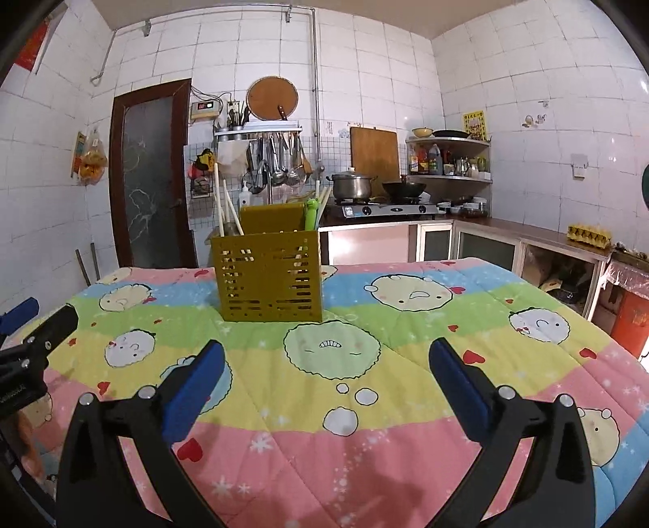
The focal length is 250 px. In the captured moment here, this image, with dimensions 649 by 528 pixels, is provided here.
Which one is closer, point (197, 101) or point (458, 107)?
point (197, 101)

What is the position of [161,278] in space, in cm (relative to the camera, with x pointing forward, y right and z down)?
(52.2, -40.6, 2.9)

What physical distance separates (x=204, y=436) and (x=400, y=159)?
2.171 metres

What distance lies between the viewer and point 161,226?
4.797 ft

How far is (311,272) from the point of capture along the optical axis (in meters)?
0.332

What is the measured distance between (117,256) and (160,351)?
1725 millimetres

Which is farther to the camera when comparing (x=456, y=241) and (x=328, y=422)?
(x=456, y=241)

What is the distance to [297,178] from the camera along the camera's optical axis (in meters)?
1.604

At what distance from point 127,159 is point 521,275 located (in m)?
2.631

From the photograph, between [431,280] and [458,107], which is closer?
[431,280]

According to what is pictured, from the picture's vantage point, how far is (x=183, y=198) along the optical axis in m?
1.457

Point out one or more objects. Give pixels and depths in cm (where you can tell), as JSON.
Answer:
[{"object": "counter", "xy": [547, 240]}, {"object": "green utensil", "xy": [311, 213], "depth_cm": 36.3}, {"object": "wok", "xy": [403, 188], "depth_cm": 152.7}, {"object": "dark door", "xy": [151, 174], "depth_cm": 133.9}, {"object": "mustard-yellow slotted utensil holder", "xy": [270, 277], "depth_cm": 33.4}, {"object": "quilt-covered table", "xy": [365, 446], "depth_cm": 15.0}]

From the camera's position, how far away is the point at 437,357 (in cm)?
9.8

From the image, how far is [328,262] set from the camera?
132.0 centimetres

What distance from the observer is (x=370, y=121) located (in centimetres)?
174.5

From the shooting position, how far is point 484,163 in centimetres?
163.1

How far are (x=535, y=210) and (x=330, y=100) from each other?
175.9 centimetres

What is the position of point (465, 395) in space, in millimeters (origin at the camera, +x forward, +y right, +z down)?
(70, 49, 46)
